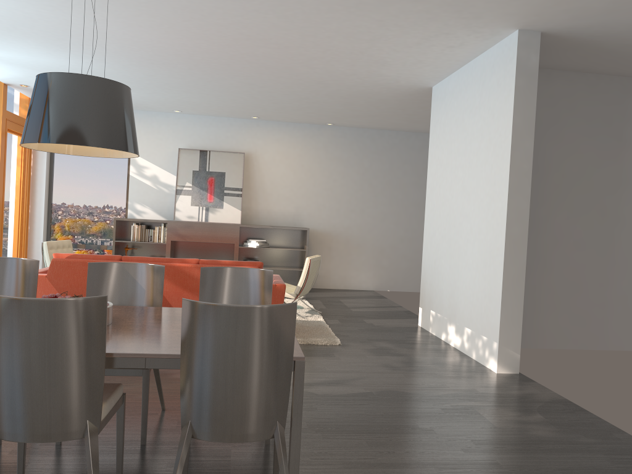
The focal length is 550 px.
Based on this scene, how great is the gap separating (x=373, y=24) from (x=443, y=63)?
1.41 m

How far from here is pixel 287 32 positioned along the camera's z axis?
5391mm

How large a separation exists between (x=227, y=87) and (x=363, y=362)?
181 inches

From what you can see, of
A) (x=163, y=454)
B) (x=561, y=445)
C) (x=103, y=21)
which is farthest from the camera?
(x=103, y=21)

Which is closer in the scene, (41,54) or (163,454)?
(163,454)

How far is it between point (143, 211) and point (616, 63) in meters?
7.82

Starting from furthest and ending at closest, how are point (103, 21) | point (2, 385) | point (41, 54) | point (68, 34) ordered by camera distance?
1. point (41, 54)
2. point (68, 34)
3. point (103, 21)
4. point (2, 385)

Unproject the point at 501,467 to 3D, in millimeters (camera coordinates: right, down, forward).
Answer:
(1030, 1307, 3039)

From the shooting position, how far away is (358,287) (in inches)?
421

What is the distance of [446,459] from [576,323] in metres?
3.88

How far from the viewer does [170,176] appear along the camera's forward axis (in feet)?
33.3

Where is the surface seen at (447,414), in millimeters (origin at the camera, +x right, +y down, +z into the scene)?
(928, 1284, 3855)

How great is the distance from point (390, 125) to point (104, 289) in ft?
24.8

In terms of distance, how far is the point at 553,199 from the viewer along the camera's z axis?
618 cm

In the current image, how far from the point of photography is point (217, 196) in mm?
10007

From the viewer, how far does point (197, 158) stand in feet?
33.0

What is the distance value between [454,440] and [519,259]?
2.20m

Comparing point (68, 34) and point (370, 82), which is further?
point (370, 82)

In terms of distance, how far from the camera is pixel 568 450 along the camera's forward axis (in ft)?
10.9

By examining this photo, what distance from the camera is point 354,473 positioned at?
2.87 metres

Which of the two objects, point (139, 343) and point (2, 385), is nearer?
point (2, 385)

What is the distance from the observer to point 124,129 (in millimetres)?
2734

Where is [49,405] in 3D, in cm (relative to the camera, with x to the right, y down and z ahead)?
(-103, 67, 212)
